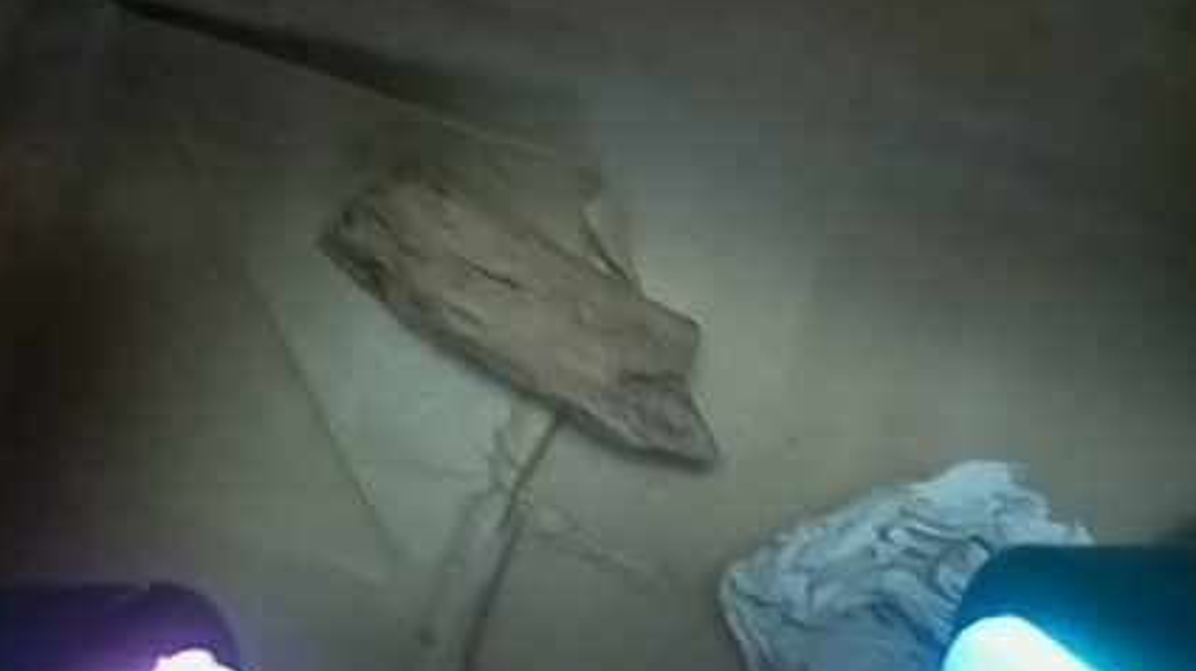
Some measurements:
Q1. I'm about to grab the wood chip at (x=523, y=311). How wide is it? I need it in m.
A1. 0.021 meters

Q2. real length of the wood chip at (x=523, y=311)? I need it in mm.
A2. 64 millimeters

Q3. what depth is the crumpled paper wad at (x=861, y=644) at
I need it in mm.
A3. 122 millimeters

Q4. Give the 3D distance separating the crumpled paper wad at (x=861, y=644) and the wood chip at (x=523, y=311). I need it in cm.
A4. 6.8 centimeters

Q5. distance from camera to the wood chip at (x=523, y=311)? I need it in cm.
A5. 14.7 centimeters

